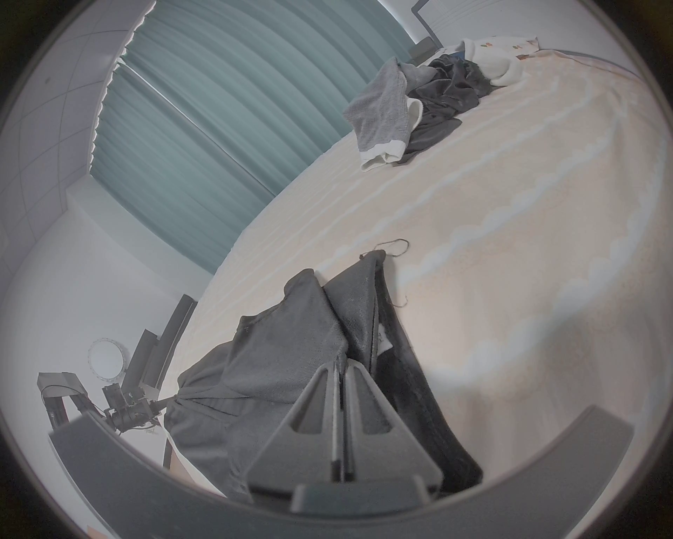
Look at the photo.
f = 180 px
<question>distance from the surface at [249, 363] to the surface at [302, 236] in millimetres?</question>
<answer>230 millimetres</answer>
<question>Is the surface at [391, 247] less than 70 millimetres out from the lens?</question>
<answer>no</answer>
<question>Find the depth of the surface at [455, 200]. Measure in millimetres.</question>
<answer>139 millimetres</answer>
<question>How far does the camera sit from the surface at [238, 221] in millimetres?</question>
<answer>1832 millimetres</answer>
<question>The surface at [210, 246] vs the surface at [249, 363]: is the first one nearer the camera?</question>
<answer>no</answer>
<question>How far from the camera would you say the surface at [264, 279] is in millimetres?</question>
<answer>341 millimetres</answer>
<question>Does the gap between the lens and the surface at [302, 236] exceed 100 millimetres?</question>
<answer>yes</answer>
